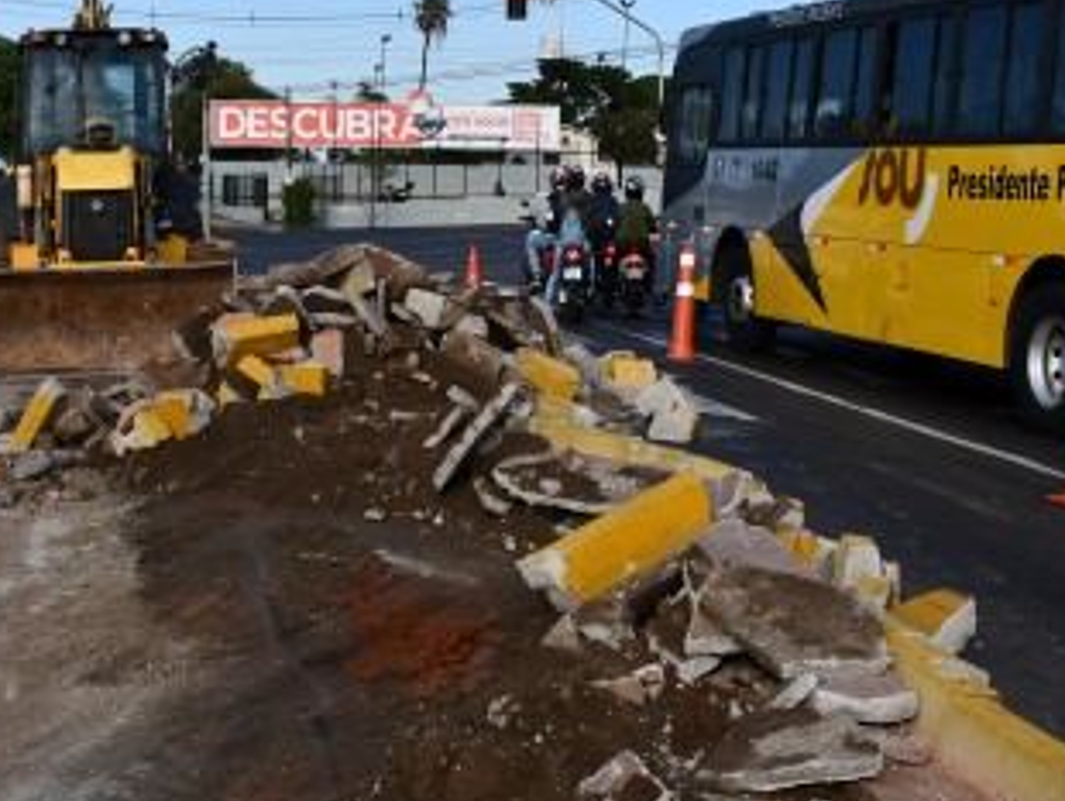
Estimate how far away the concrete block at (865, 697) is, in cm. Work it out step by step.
Edges: (811, 704), (917, 693)
Physical size ≈ 32.8 cm
Size in the image = sqrt((917 - 811)^2 + (704 - 693)^2) = 107 px
Focal length ≈ 1770 px
Depth = focal length * physical size / size in the image = 1770 * 32.8 / 107 = 542.6 cm
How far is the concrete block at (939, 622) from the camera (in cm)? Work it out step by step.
Edges: (892, 613), (977, 613)
Physical size ≈ 31.6 cm
Size in the image = 977 - 892 = 85 px
Depth = focal length * physical size / size in the image = 1770 * 31.6 / 85 = 658.0 cm
